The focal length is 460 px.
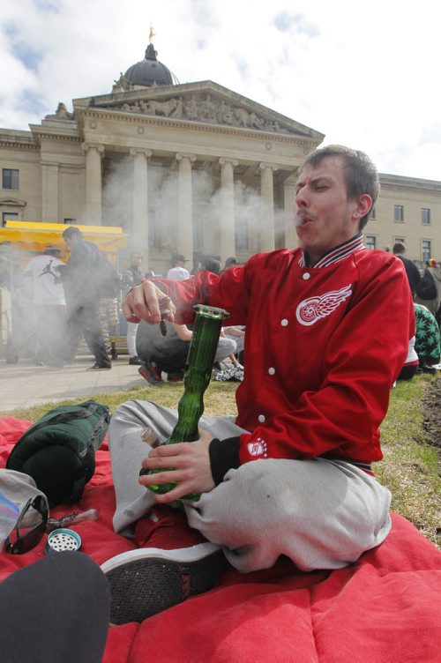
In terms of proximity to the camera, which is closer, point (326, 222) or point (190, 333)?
point (326, 222)

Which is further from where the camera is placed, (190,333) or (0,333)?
(0,333)

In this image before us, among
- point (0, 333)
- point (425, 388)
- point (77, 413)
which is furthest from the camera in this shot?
point (0, 333)

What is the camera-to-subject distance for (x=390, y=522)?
1.57 metres

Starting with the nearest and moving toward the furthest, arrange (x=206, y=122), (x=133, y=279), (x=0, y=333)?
(x=133, y=279) → (x=0, y=333) → (x=206, y=122)

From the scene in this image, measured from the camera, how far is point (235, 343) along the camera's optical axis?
19.1ft

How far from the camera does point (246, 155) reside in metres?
30.6

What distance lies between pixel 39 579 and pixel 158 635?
585mm

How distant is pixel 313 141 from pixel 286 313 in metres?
33.4

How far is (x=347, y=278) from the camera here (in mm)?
1504

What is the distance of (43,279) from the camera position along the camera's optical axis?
7871mm

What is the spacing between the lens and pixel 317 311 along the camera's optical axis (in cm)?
150

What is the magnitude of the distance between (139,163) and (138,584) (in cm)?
2957

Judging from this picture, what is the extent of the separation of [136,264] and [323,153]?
278 inches

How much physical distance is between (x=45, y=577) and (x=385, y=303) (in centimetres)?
114

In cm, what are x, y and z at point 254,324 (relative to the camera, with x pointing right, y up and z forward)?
(13, 2, 172)

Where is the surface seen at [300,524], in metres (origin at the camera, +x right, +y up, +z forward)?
(0.20, -0.49, 1.18)

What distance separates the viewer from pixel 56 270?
7727 mm

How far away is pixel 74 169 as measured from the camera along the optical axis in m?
30.2

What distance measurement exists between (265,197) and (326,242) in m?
30.9

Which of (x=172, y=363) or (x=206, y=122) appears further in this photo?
(x=206, y=122)

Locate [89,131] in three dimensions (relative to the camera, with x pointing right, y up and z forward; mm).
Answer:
(-7794, 11888, 27344)

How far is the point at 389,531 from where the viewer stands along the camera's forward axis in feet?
5.16
